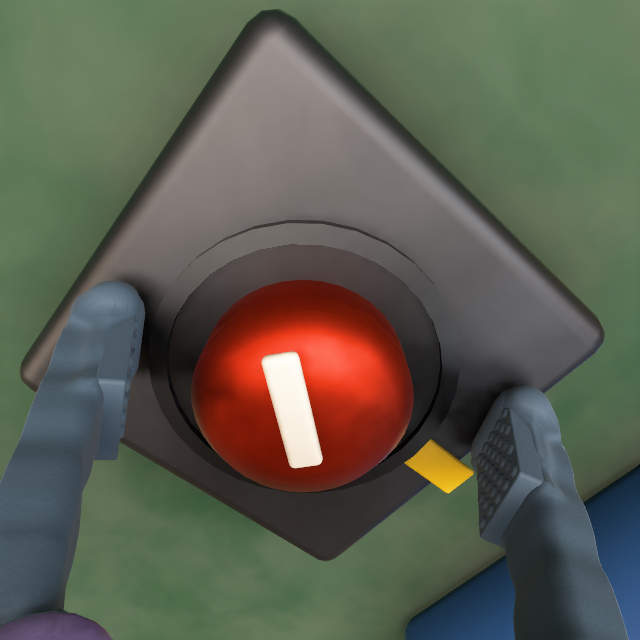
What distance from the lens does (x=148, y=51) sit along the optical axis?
4.99 inches

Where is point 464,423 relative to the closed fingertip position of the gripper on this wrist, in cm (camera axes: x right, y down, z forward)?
(4.5, 1.6, 0.7)

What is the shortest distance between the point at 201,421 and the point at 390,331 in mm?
52

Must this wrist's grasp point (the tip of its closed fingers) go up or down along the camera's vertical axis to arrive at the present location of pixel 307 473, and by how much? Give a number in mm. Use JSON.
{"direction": "down", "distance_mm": 21}

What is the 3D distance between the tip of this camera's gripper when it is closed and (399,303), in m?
0.03

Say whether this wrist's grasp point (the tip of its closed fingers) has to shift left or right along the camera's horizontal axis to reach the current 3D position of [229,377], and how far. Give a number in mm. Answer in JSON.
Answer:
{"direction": "left", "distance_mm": 20}

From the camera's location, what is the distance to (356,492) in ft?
0.51

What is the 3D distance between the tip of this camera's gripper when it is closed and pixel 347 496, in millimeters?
49

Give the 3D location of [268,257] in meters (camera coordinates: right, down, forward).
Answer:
(-0.013, -0.016, 0.115)

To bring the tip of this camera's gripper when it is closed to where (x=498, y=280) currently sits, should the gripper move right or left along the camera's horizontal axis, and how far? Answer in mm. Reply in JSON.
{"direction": "right", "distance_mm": 48}

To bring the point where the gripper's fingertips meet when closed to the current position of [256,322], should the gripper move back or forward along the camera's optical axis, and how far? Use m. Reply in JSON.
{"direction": "back", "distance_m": 0.031}

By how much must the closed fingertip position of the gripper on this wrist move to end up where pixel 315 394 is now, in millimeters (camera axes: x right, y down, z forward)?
(-1, 0, -33)

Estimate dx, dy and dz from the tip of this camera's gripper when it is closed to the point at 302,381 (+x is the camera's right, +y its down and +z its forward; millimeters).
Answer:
(-4, -3, -38)

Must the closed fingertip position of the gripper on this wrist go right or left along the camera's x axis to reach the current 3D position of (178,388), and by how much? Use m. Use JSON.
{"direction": "left", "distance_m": 0.040}

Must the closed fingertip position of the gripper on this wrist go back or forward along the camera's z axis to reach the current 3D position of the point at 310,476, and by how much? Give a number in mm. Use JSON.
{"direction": "back", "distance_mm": 22}

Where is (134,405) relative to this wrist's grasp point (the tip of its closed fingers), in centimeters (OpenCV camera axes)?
(-5.6, 1.0, 0.5)

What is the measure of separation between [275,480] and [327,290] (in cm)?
4.9

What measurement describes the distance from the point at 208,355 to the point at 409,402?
0.05m

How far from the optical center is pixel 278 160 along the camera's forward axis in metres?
0.11

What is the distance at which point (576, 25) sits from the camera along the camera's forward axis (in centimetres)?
12.4
